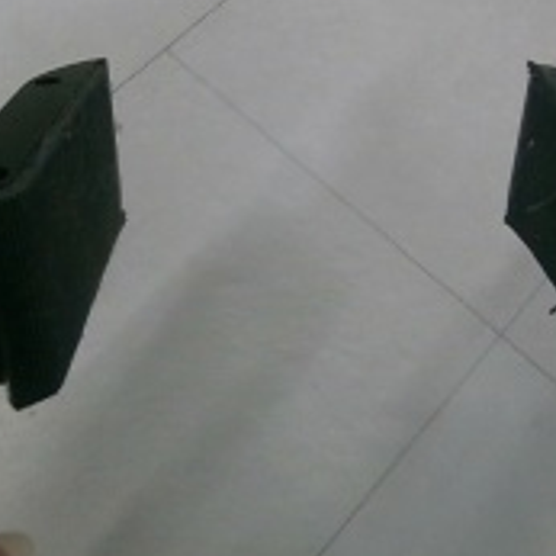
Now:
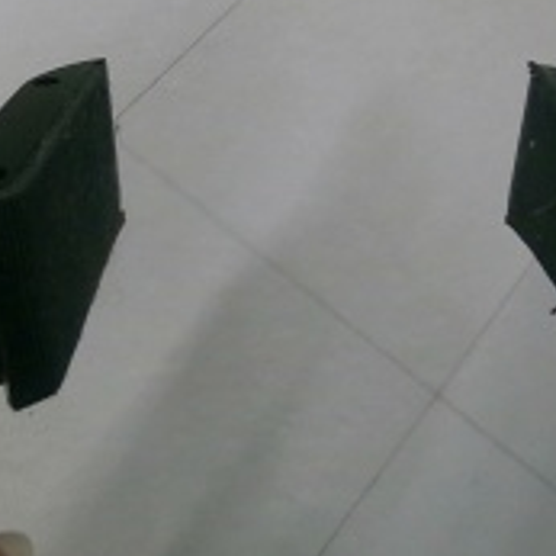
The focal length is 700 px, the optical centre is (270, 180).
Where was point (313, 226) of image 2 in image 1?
[373, 158]
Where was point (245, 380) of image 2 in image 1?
[299, 306]
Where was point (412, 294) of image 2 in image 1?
[473, 232]
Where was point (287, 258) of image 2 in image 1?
[345, 188]
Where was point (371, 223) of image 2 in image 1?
[432, 159]
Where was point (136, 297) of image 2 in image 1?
[187, 215]
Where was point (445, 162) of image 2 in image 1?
[510, 104]
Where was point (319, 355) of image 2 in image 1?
[376, 285]
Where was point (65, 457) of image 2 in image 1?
[107, 371]
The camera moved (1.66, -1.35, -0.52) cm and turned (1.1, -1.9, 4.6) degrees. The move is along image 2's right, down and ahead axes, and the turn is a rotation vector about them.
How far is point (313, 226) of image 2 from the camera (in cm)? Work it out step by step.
Match in image 1: (373, 158)
Lens distortion: small
With the camera's turn undone = (373, 158) rotated by (-1.1, 1.9, -4.6) degrees = (395, 162)
Shift in x = 395 - 313 = 82 px
Pixels from centre = 395 - 270 = 125 px
Depth = (focal length * move right - pixels from centre * move ahead) / shift = (700 * 1.66 - 125 * (-0.52)) / 82 = (1162 - (-65)) / 82 = 1227 / 82 = 15.0 cm
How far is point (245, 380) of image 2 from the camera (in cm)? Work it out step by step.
Match in image 1: (299, 306)
Lens distortion: small
With the camera's turn undone = (299, 306) rotated by (-1.1, 1.9, -4.6) degrees = (333, 317)
Shift in x = 333 - 245 = 88 px
Pixels from centre = 333 - 270 = 63 px
Depth = (focal length * move right - pixels from centre * move ahead) / shift = (700 * 1.66 - 63 * (-0.52)) / 88 = (1162 - (-32.76)) / 88 = 1194.76 / 88 = 13.6 cm
